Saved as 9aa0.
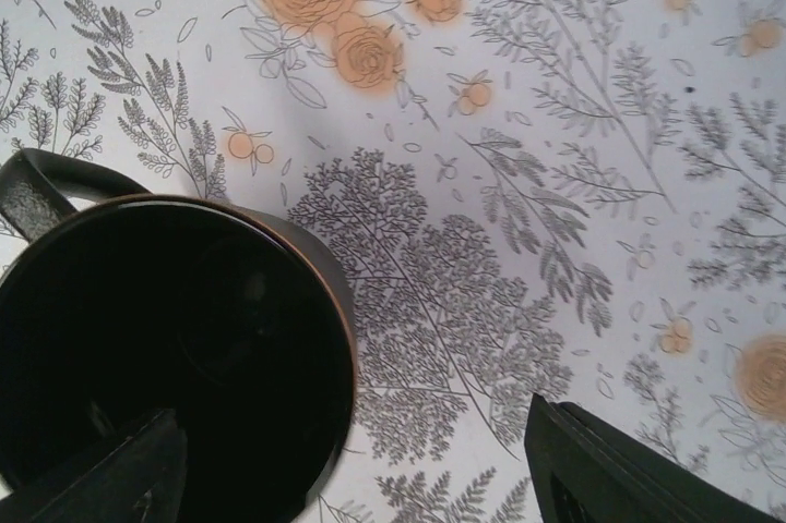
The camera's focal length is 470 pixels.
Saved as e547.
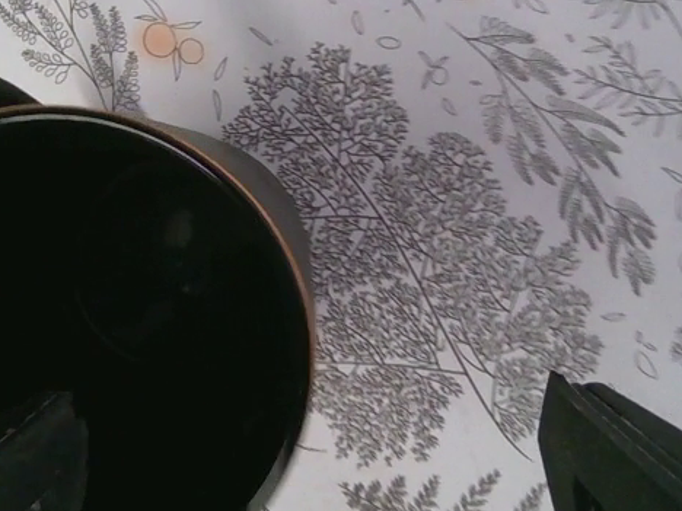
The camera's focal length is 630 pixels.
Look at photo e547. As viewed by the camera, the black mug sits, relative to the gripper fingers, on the left.
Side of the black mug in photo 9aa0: left.
